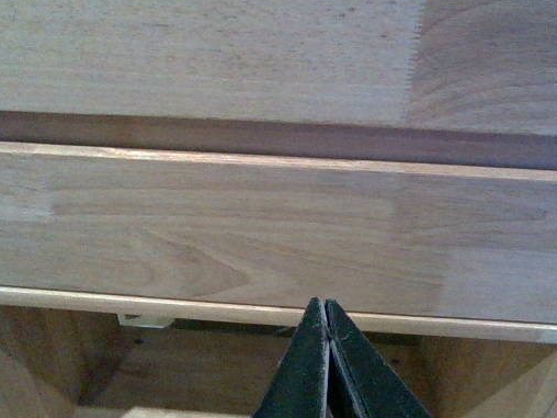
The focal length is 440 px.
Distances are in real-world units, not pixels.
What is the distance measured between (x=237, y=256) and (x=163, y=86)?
13.8 cm

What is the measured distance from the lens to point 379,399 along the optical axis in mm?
68

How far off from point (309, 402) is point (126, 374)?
783 millimetres

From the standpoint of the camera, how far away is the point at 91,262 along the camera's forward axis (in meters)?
0.358

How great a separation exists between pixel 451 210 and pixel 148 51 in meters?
0.225

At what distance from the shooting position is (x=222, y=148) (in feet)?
0.999

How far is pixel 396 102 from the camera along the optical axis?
0.885ft

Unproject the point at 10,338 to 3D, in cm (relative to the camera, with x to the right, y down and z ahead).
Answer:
(-32.4, 15.6, 52.1)

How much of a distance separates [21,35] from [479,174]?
302mm

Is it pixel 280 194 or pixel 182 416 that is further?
pixel 182 416

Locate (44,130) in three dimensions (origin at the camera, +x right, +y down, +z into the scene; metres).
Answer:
(-0.165, -0.055, 0.308)

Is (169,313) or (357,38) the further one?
(169,313)

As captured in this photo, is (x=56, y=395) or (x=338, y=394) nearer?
(x=338, y=394)

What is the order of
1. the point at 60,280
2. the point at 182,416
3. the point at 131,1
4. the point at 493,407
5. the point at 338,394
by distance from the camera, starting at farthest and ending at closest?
1. the point at 182,416
2. the point at 493,407
3. the point at 60,280
4. the point at 131,1
5. the point at 338,394

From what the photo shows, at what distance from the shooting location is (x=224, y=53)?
262 mm

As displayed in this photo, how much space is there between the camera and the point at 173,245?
1.119 feet

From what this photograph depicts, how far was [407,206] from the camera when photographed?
1.007ft

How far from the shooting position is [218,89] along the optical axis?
274mm

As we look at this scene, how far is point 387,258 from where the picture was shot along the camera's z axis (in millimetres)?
333

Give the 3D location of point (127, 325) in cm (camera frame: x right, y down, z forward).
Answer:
(-29.7, 22.9, 85.4)

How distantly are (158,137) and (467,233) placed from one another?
230mm

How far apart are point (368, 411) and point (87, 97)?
0.910 feet

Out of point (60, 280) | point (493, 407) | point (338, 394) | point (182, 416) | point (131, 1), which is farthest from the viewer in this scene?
point (182, 416)
